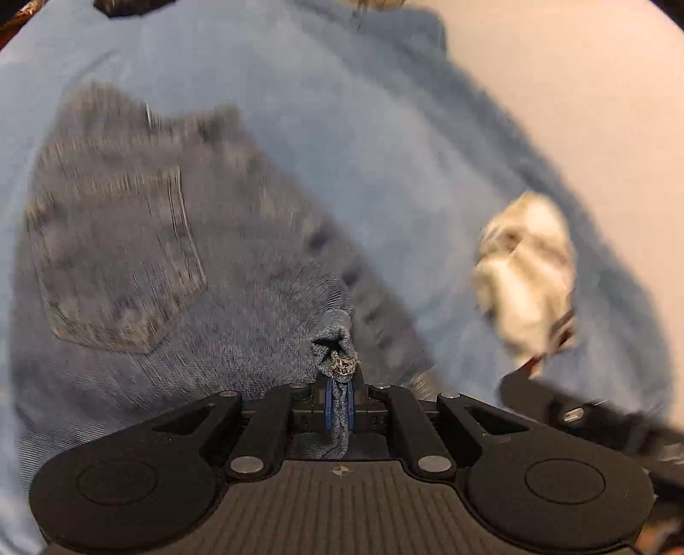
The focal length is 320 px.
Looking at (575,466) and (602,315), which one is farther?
(602,315)

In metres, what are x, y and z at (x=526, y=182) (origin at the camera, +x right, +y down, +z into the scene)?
(0.405, -0.248, 0.594)

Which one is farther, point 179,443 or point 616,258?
point 616,258

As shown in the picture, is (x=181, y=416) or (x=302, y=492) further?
(x=181, y=416)

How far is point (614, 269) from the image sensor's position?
49.0cm

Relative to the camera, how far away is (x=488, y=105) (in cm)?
74.0

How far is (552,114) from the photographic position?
0.675m

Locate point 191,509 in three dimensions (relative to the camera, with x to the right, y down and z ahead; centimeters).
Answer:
(-2.8, 3.9, 4.2)

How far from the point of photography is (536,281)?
0.265 meters

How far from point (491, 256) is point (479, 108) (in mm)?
705

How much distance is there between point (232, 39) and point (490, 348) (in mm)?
502

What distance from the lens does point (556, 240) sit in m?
0.294

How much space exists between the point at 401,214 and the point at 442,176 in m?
0.111

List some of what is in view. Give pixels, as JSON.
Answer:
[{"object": "shorts", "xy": [141, 255]}]

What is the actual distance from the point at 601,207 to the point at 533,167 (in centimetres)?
22.8

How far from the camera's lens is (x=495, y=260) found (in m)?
0.278

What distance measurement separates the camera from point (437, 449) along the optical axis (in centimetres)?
6.4

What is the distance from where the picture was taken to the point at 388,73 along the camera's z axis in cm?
63.6
